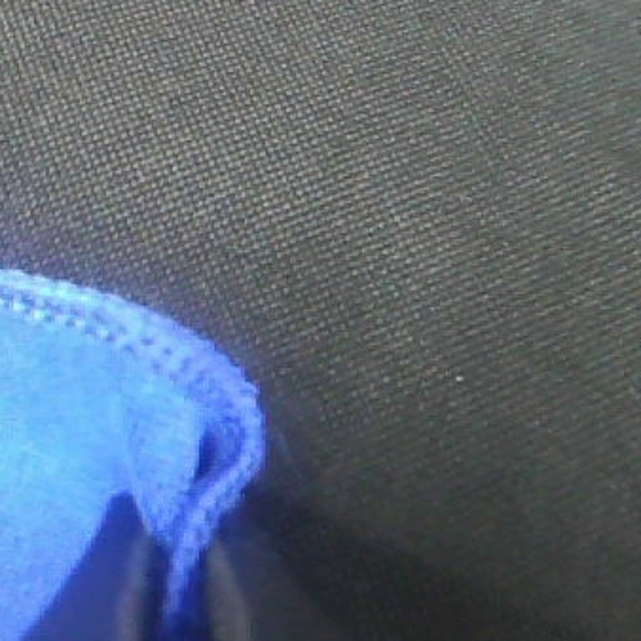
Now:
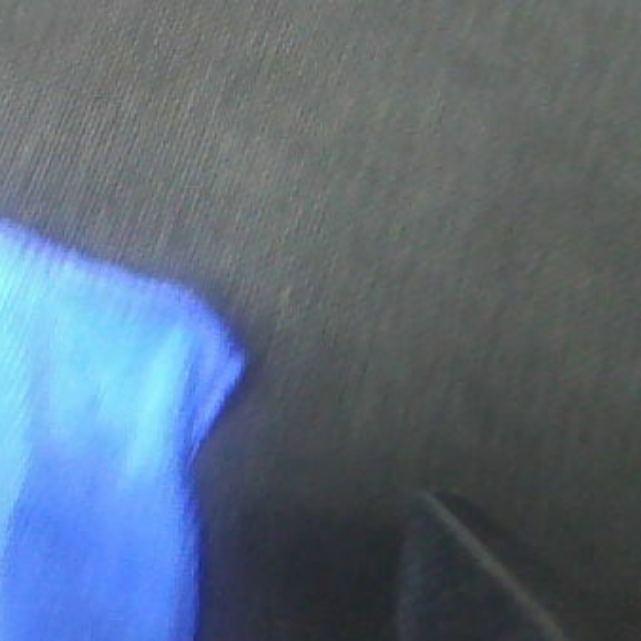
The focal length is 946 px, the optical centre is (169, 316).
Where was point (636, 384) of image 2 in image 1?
out of view
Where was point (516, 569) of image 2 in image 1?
on the gripper
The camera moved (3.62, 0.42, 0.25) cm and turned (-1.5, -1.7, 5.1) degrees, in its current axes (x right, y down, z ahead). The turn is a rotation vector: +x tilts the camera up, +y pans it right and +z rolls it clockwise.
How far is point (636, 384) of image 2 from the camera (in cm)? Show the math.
Match in image 1: out of view, so can't triangulate
Estimated depth ≈ 15.7 cm
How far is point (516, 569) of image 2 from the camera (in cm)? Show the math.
Match in image 1: it moves with the camera, so can't triangulate
Estimated depth ≈ 9.6 cm
